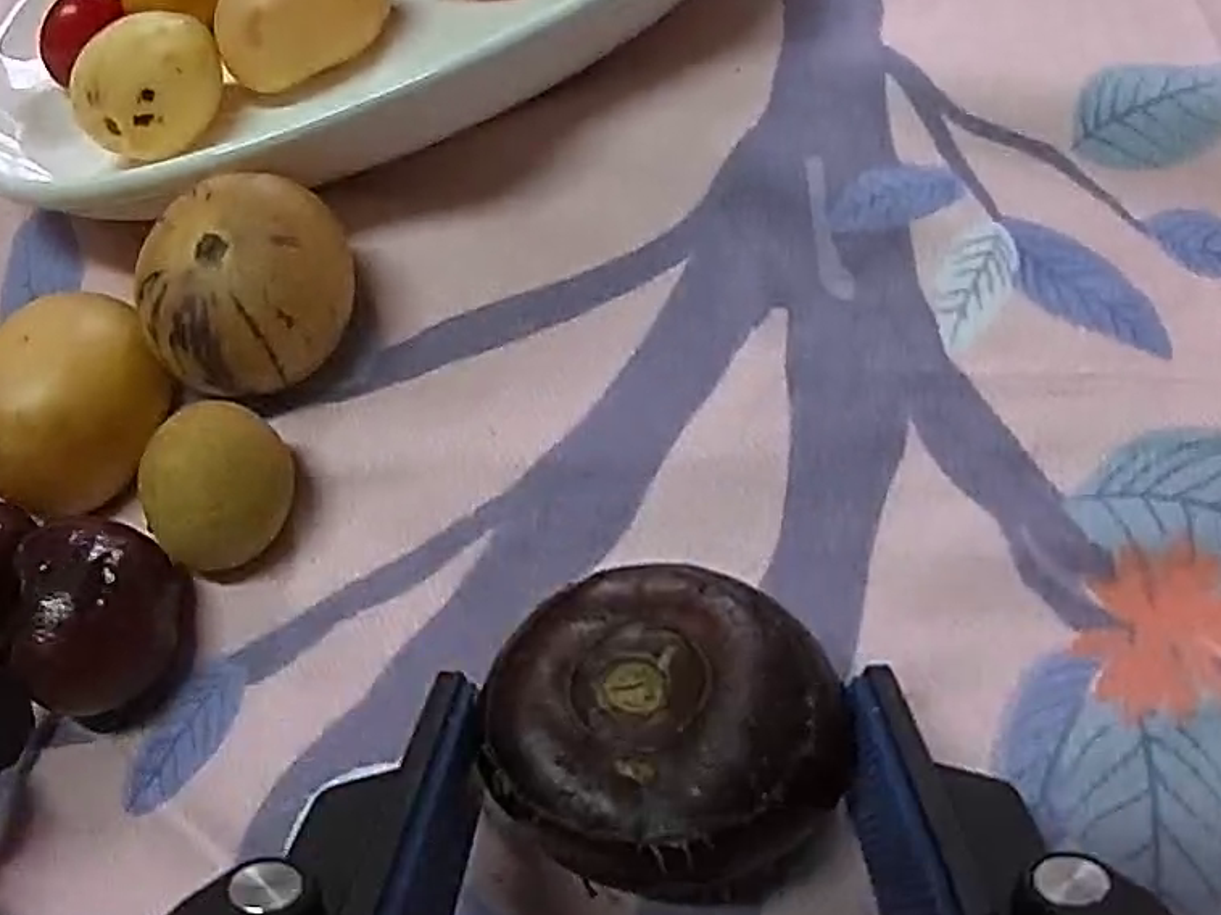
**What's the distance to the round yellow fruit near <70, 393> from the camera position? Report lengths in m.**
0.153 m

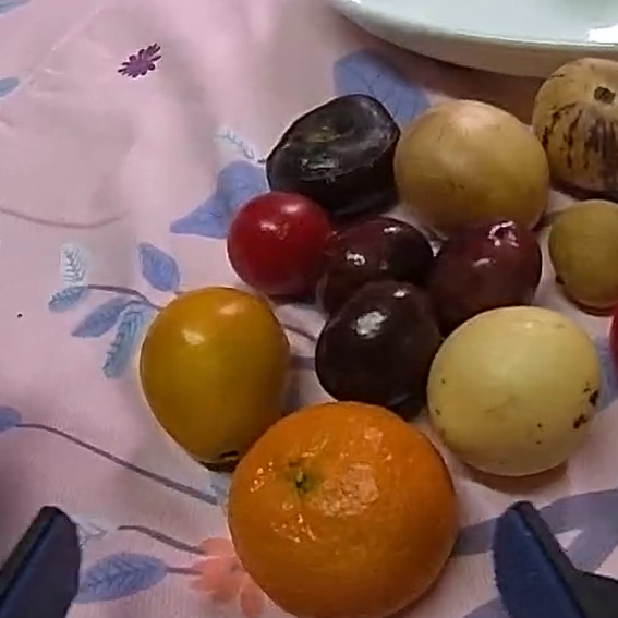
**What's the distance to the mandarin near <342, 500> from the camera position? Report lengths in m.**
0.118 m

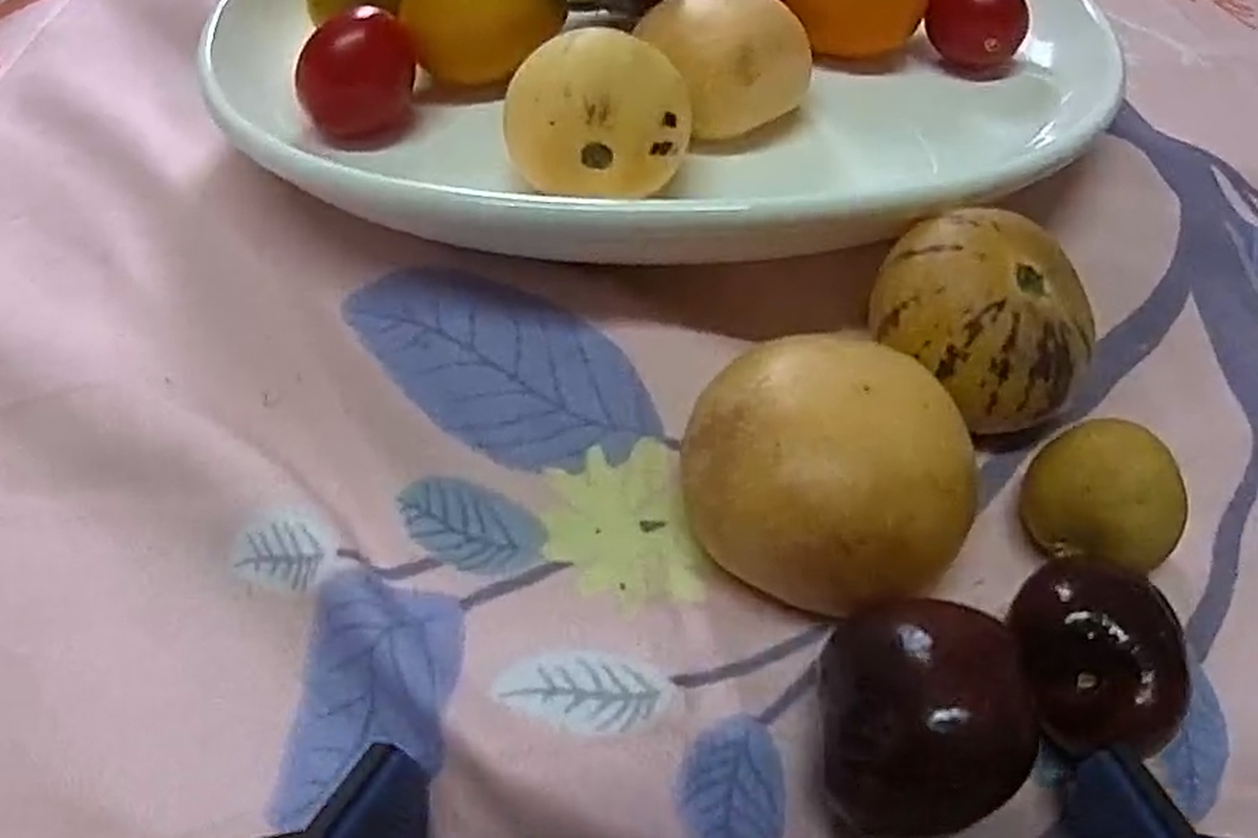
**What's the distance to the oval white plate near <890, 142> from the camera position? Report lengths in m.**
0.200 m

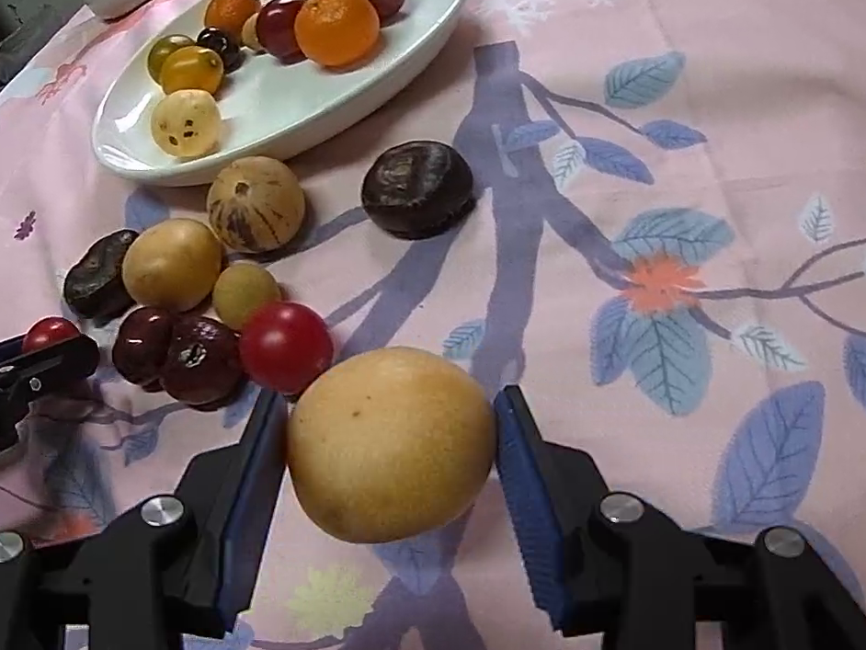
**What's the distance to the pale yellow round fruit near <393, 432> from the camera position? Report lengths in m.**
0.103 m

